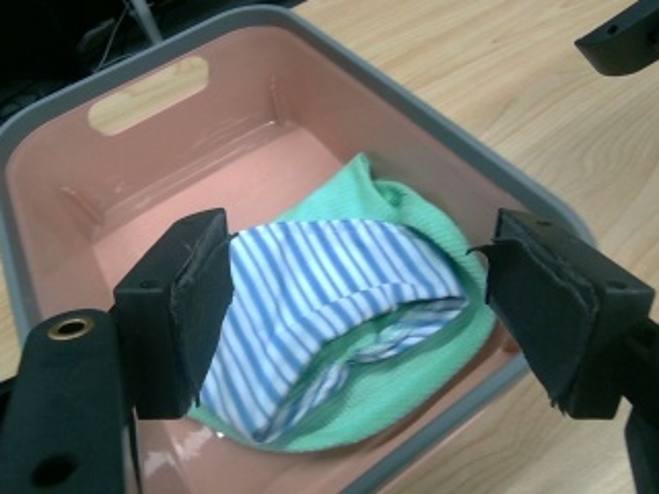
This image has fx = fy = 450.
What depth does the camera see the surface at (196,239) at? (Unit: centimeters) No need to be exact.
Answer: 9 cm
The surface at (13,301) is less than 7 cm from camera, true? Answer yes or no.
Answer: No
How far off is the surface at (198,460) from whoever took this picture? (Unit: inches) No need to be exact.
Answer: 9 in
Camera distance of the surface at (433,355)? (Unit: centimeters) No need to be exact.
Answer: 22 cm
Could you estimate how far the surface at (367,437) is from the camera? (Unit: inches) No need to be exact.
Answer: 8 in
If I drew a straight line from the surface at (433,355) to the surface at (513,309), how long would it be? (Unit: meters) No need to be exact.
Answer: 0.13 m
